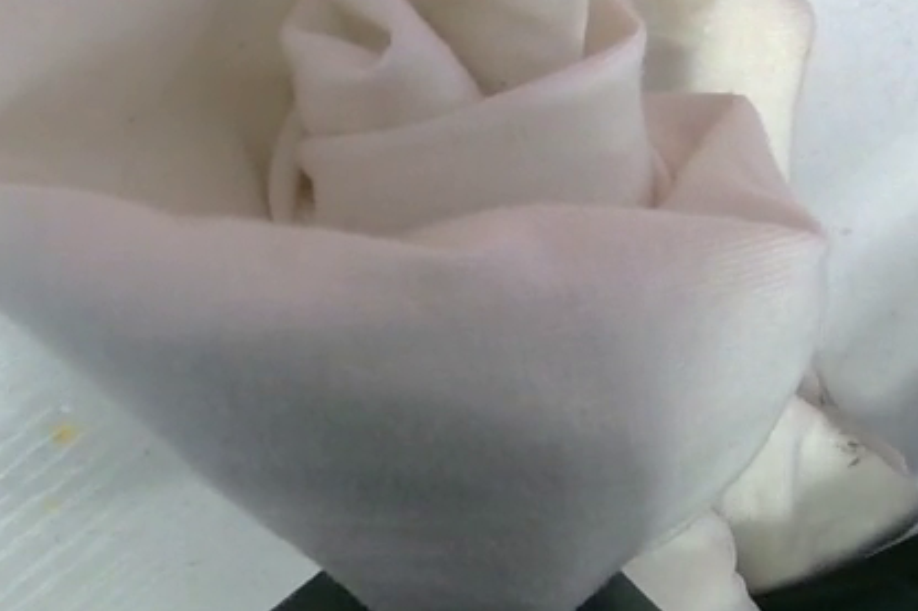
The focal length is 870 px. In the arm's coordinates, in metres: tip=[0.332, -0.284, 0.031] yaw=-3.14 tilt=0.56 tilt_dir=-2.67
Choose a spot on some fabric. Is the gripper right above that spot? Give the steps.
Fabric: at (321, 157)
Where the gripper would land: (445, 428)
Gap right in the picture ≈ -0.020 m
Gap up in the picture ≈ 0.061 m
Picture right, in the arm's axes = (cos(yaw), sin(yaw)) = (cos(-3.14), sin(-3.14)) = (-1.000, -0.002)
Picture up, in the arm's axes = (-sin(yaw), cos(yaw)) = (0.002, -1.000)
Move = gap right × picture right + gap up × picture up = -0.020 × (-1.000, -0.002) + 0.061 × (0.002, -1.000) = (0.020, -0.061) m
Goal = tip + move = (0.332, -0.284) + (0.020, -0.061) = (0.352, -0.345) m
Length of the move = √(0.020² + (-0.061)²) = 0.064 m
Lined up (within 0.02 m)? 0.064 ≥ 0.02, so no
